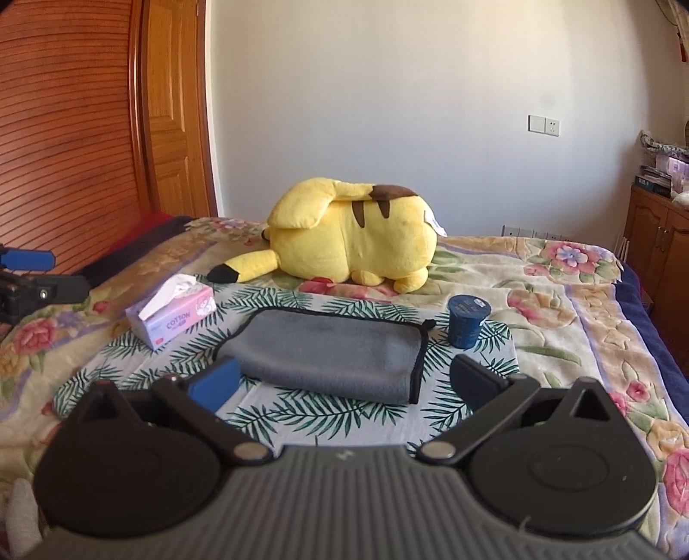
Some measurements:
> In a horizontally flipped, selfie-style version of this photo, is the tissue box near (172, 316) on the right or left? Return JSON.
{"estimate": "right"}
> Suppose the arm on whichever side of the frame is closer handles the blue cup. Is that the left-side arm? Return JSON.
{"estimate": "no"}
